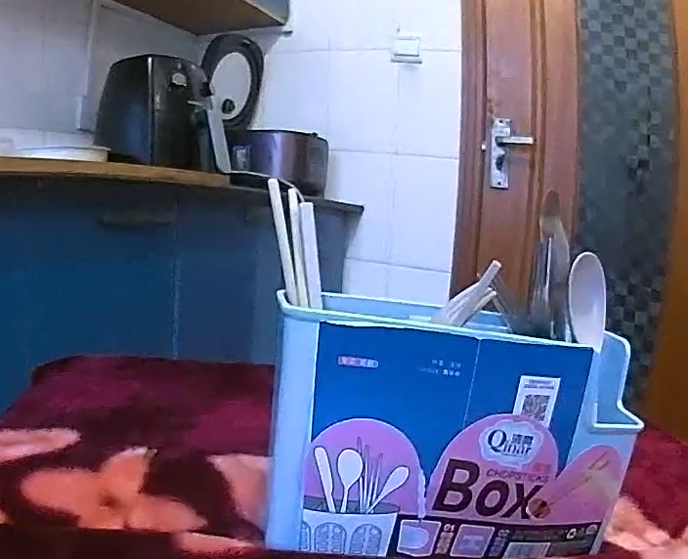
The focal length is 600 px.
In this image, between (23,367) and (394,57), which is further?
(394,57)

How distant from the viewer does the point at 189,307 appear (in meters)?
0.970

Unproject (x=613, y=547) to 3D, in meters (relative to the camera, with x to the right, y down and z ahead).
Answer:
(0.175, 0.150, 0.322)

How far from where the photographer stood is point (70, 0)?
1.249 m

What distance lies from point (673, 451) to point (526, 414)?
0.980ft

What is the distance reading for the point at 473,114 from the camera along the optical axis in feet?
4.895

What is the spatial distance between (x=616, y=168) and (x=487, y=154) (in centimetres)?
32.9

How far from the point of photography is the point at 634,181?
137.9 cm

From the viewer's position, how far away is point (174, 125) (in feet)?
3.850

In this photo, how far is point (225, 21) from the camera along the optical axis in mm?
1590

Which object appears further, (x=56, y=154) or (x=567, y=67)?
(x=567, y=67)

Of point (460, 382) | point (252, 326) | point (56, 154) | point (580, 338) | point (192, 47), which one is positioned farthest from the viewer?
point (192, 47)

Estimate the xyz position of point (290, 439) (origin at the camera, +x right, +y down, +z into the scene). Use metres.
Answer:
(-0.022, 0.068, 0.251)

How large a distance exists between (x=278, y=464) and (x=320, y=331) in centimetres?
6.7

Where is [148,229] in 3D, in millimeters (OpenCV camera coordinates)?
(-279, -80, 849)

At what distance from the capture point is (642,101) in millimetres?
1353

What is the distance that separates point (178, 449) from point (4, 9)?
118.9 cm

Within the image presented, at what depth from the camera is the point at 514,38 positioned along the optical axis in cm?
143.7

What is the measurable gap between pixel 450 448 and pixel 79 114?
4.440ft

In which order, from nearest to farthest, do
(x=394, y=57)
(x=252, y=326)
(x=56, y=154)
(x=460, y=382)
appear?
(x=460, y=382) < (x=56, y=154) < (x=252, y=326) < (x=394, y=57)

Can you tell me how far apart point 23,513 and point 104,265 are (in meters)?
0.536

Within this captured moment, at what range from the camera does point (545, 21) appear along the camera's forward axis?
1406mm

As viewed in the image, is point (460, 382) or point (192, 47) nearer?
point (460, 382)
